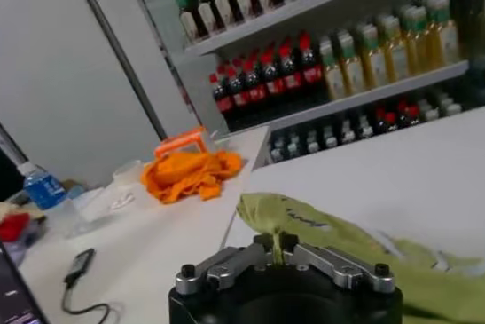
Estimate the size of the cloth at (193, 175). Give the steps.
Actual size ≈ 23.6 cm
Edges: (142, 181), (239, 170)
Size in pixels = √((239 - 142)² + (181 - 170)²) = 98 px
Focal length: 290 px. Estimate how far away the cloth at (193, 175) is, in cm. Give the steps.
Depth = focal length × actual size / size in pixels = 290 × 23.6 / 98 = 69.8 cm
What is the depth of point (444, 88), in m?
1.122
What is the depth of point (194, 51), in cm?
108.2
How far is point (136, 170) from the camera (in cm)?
91.9
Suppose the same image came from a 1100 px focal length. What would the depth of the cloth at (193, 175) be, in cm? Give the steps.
Depth = focal length × actual size / size in pixels = 1100 × 23.6 / 98 = 264.9 cm
